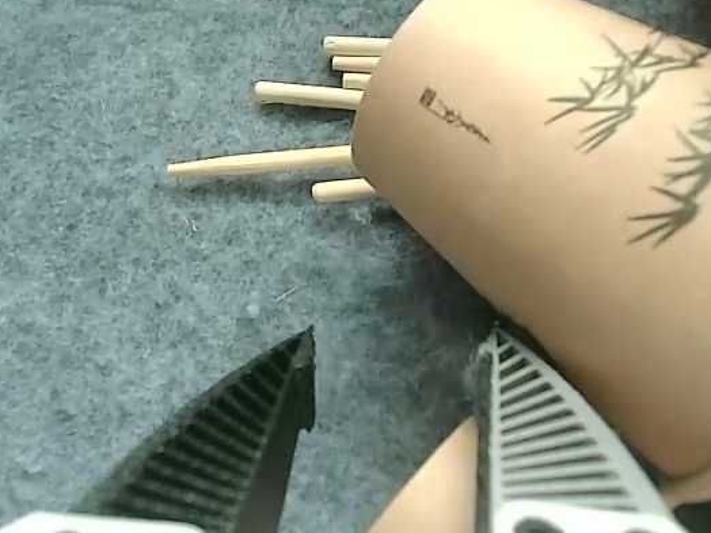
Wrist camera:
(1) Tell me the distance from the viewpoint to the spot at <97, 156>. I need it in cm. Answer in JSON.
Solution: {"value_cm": 18.3}
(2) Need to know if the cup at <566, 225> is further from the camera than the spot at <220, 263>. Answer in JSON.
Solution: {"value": false}
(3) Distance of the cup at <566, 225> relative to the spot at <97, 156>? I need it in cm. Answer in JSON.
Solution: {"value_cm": 14.3}
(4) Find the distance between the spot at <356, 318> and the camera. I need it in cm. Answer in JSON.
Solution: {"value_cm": 16.3}
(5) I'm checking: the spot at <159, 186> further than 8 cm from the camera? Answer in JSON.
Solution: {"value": true}
